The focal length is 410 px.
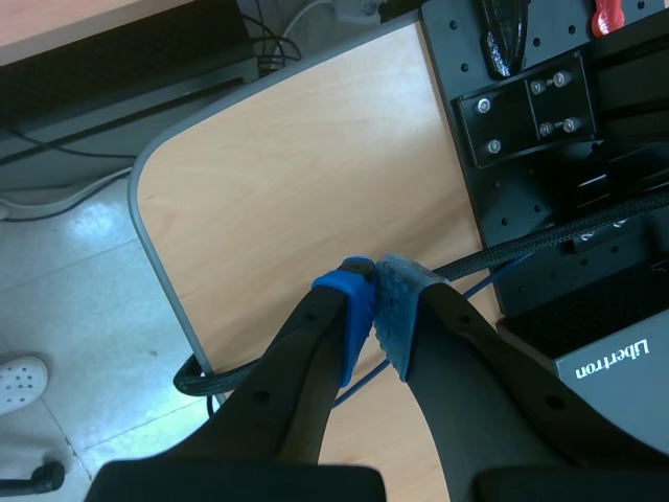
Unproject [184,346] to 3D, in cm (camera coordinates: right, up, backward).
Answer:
(-37.2, -21.3, -99.4)

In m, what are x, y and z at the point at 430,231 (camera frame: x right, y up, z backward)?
(0.072, 0.021, -0.321)

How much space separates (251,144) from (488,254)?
183 millimetres

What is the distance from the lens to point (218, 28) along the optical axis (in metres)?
0.42

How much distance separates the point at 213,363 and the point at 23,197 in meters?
0.84

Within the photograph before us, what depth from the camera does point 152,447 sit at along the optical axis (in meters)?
1.03

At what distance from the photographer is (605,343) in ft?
0.91

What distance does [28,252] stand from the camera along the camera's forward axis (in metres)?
0.90

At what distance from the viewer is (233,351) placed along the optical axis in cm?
31.2

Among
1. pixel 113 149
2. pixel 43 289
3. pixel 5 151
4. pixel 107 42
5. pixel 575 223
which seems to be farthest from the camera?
pixel 43 289

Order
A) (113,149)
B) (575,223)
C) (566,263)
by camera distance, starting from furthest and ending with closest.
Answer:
1. (113,149)
2. (566,263)
3. (575,223)

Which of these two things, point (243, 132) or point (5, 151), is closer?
point (243, 132)

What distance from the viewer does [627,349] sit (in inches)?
11.10

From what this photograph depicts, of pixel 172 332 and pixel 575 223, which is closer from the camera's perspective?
pixel 575 223

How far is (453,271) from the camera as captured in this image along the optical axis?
0.29 meters

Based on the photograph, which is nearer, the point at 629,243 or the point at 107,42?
the point at 629,243

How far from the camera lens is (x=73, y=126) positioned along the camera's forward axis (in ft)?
1.44

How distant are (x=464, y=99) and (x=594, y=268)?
0.18 metres

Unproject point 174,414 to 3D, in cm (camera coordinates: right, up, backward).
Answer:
(-41.2, -39.2, -102.6)

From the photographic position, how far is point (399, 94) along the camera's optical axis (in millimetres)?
298

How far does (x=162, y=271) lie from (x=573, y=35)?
348mm

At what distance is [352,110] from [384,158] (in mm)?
41

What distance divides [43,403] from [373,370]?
3.279ft
